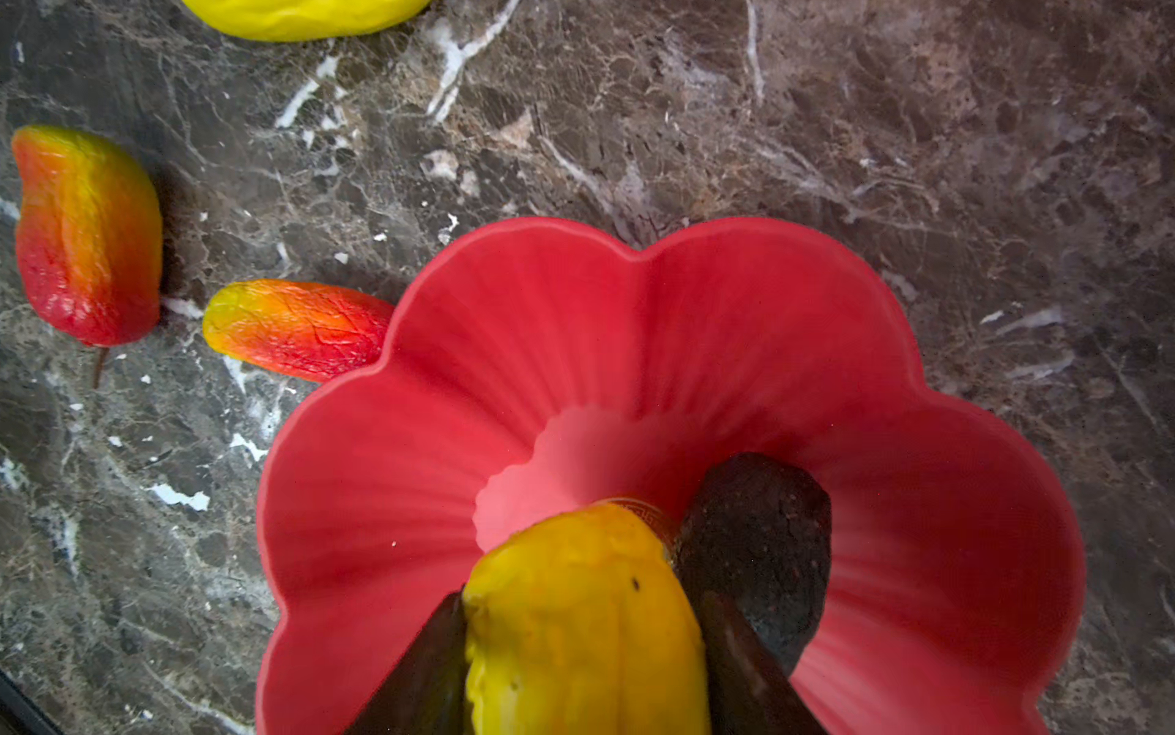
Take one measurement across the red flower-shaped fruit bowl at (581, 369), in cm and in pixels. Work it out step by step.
True size ≈ 23.8 cm
Edges: (263, 476), (1054, 476)
Size in pixels = 1054 - 263 = 791 px
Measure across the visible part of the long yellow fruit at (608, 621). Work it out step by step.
True size ≈ 4.4 cm
Edges: (467, 626), (695, 618)
Size in pixels = √((695 - 467)² + (626 - 618)²) = 228 px
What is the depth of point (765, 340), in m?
0.14
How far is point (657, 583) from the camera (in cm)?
8.1
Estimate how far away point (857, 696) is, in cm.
14.8
